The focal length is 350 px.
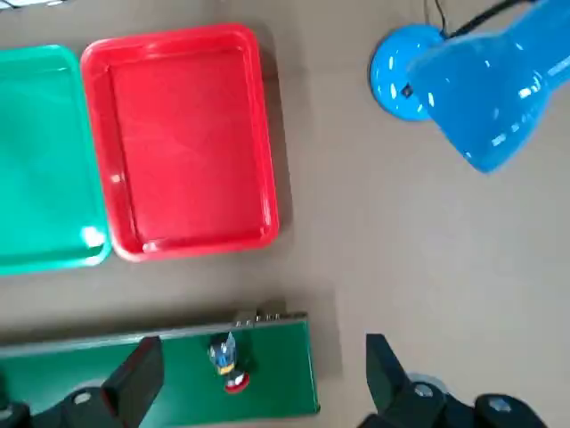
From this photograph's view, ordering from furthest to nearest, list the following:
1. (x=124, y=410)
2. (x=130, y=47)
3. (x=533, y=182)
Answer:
1. (x=533, y=182)
2. (x=130, y=47)
3. (x=124, y=410)

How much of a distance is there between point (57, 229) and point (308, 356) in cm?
45.3

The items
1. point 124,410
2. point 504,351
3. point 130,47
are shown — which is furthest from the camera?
point 504,351

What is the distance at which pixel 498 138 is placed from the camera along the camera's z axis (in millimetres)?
241

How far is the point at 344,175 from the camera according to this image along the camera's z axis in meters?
0.547

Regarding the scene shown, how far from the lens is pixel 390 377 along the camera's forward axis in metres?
0.105

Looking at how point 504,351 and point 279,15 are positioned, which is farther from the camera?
point 504,351

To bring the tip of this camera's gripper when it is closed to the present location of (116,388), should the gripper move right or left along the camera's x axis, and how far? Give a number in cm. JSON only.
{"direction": "left", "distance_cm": 4.4}

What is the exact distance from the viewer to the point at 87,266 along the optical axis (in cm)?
57.2

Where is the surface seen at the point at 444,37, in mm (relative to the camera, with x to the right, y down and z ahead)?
(234, -262, 505)

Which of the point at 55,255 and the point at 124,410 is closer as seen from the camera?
the point at 124,410

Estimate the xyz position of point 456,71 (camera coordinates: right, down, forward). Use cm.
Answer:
(11.9, -10.0, 23.8)

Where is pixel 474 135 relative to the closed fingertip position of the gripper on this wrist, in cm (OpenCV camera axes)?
(14.0, -11.1, 8.4)

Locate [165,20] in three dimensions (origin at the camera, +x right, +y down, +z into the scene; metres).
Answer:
(-0.184, -0.296, 0.521)

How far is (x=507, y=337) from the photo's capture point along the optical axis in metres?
0.578

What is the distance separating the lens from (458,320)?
575 millimetres

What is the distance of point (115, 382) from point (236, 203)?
0.453 m

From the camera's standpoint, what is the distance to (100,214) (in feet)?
1.760

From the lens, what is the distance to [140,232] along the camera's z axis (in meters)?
0.561

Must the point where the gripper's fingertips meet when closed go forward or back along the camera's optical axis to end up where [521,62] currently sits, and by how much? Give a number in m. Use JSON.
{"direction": "forward", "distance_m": 0.068}

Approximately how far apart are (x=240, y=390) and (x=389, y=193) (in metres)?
0.378

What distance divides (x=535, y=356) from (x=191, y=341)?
0.571 meters

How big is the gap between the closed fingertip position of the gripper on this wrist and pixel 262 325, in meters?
0.371

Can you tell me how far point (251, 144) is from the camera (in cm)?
54.0

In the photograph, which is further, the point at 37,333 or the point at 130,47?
the point at 37,333

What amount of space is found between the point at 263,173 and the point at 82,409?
451 millimetres

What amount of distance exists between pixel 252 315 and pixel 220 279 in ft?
0.260
